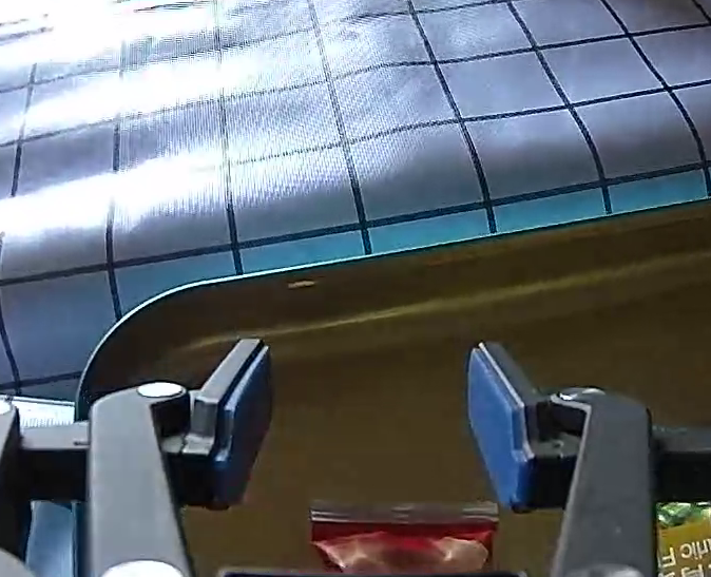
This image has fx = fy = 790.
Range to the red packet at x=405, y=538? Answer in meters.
0.189 m.

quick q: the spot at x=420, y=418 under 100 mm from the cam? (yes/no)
No.

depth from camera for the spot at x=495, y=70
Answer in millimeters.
278 mm.

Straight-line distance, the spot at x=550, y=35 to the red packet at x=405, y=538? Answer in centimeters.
19.8 cm.

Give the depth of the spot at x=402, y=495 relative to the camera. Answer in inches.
8.3 in.

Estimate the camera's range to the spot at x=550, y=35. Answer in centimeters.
28.8 cm.

